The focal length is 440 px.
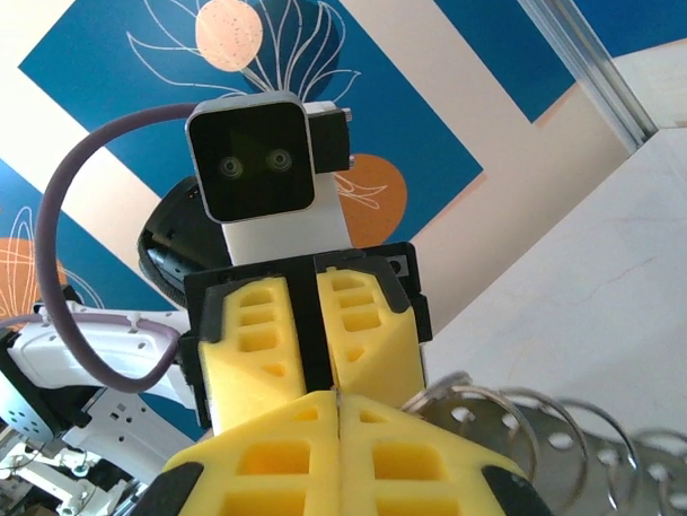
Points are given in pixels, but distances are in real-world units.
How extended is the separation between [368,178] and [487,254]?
254mm

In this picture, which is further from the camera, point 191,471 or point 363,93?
point 363,93

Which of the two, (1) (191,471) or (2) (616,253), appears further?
(2) (616,253)

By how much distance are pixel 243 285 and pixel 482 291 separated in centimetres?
71.5

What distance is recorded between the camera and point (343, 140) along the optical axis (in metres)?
0.17

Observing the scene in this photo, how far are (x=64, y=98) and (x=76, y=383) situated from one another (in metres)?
0.48

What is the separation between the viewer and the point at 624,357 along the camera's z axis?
1.485 ft

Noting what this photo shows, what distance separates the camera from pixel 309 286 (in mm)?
171

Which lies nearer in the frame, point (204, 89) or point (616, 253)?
point (616, 253)

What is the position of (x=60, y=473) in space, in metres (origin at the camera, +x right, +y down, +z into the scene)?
(-0.780, 0.594, 1.200)

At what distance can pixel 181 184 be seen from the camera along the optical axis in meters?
0.24

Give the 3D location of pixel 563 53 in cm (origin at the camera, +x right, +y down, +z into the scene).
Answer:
(35.4, -32.9, 71.1)

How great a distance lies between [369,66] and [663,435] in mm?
596

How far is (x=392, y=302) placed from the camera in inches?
5.14

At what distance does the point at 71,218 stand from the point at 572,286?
753 millimetres

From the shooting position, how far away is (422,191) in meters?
0.75

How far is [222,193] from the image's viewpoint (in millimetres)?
164

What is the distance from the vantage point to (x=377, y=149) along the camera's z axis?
72.3cm

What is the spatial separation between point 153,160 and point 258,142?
1.985 ft

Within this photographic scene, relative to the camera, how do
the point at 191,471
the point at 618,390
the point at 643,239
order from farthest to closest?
the point at 643,239 > the point at 618,390 > the point at 191,471

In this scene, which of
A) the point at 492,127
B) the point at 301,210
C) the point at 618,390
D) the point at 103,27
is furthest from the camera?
the point at 492,127

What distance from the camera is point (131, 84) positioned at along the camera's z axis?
660 mm

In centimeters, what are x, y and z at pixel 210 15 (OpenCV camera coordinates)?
(-19.8, -36.1, 65.0)
